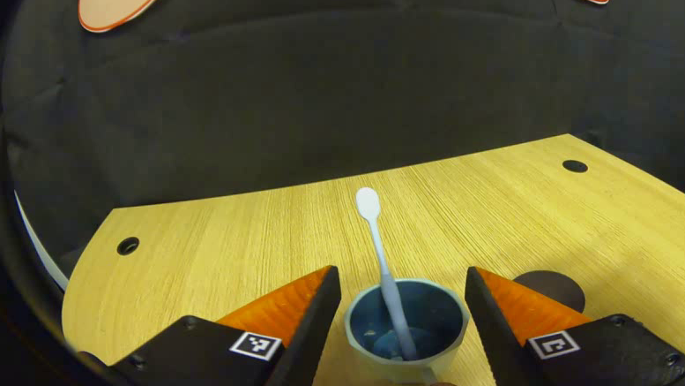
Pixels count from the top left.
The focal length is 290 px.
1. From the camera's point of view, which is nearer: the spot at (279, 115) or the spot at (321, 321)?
In the comparison between the spot at (279, 115) and the spot at (321, 321), the closer to the camera is the spot at (321, 321).
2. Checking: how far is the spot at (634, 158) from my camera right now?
From where the picture was taken, the spot at (634, 158) is about 0.398 m away.
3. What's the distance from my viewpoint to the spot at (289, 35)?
The spot at (289, 35) lies at roughly 0.315 m from the camera.
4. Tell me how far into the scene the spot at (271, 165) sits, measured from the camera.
The z-distance from the camera to the spot at (271, 165) is 0.443 m.
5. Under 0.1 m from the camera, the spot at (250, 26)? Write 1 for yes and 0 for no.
0
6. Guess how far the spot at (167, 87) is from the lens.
Measured from the camera, the spot at (167, 87) is 0.336 m away.
